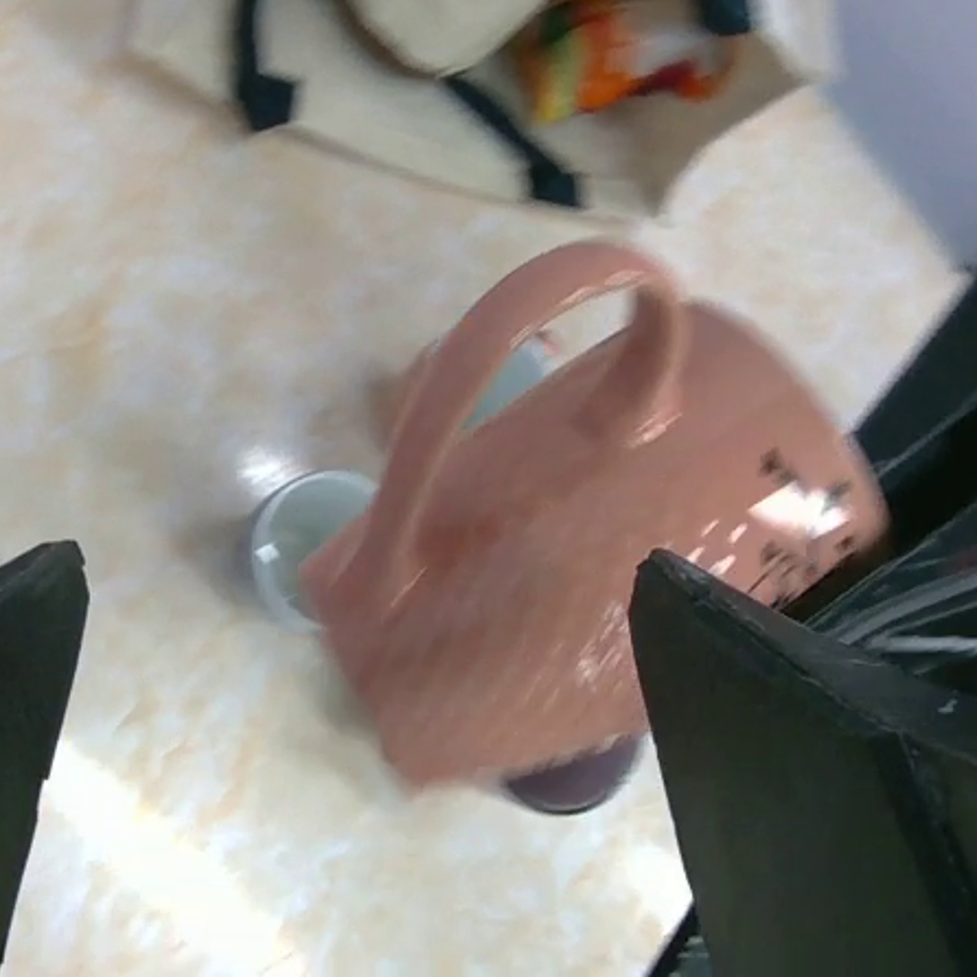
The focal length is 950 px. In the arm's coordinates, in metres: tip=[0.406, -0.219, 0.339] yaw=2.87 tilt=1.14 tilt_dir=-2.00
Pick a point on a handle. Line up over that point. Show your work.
Handle: pixel (575, 274)
Going straight down, the gripper lands at: (129, 650)
Offset right in the picture ≈ 0.035 m
Offset up in the picture ≈ 0.049 m
Picture right, in the arm's axes = (cos(yaw), sin(yaw)) = (cos(2.87), sin(2.87)) = (-0.963, 0.268)
Picture up, in the arm's axes = (-sin(yaw), cos(yaw)) = (-0.268, -0.963)
Move = offset right · picture right + offset up · picture up = 0.035 · (-0.963, 0.268) + 0.049 · (-0.268, -0.963) = (-0.047, -0.038) m
New position = tip + move = (0.406, -0.219) + (-0.047, -0.038) = (0.359, -0.257) m
Distance to move = √((-0.047)² + (-0.038)²) = 0.060 m
Lined up before the move (within 0.02 m)? 0.060 ≥ 0.02, so no
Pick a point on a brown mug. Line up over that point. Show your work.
Brown mug: pixel (671, 450)
Going straight down, the gripper lands at: (129, 650)
Offset right in the picture ≈ 0.063 m
Offset up in the picture ≈ 0.026 m
Picture right, in the arm's axes = (cos(yaw), sin(yaw)) = (cos(2.87), sin(2.87)) = (-0.963, 0.268)
Picture up, in the arm's axes = (-sin(yaw), cos(yaw)) = (-0.268, -0.963)
Move = offset right · picture right + offset up · picture up = 0.063 · (-0.963, 0.268) + 0.026 · (-0.268, -0.963) = (-0.068, -0.008) m
New position = tip + move = (0.406, -0.219) + (-0.068, -0.008) = (0.338, -0.227) m
Distance to move = √((-0.068)² + (-0.008)²) = 0.068 m
Lined up before the move (within 0.02 m)? 0.068 ≥ 0.02, so no
